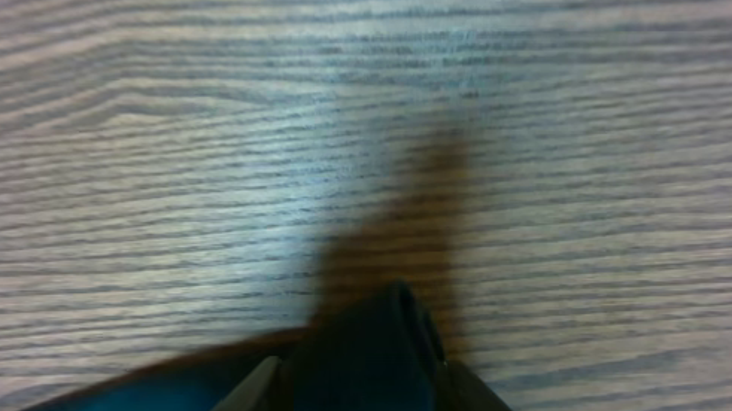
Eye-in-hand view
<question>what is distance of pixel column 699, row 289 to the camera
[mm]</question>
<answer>~134 millimeters</answer>
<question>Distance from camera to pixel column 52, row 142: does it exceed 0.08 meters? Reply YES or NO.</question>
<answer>YES</answer>
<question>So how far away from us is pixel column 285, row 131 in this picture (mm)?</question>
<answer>~137 millimeters</answer>
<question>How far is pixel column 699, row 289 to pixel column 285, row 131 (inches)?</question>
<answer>~4.9 inches</answer>
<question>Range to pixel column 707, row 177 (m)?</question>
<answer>~0.130 meters</answer>
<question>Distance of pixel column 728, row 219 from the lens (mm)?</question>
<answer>~131 millimeters</answer>
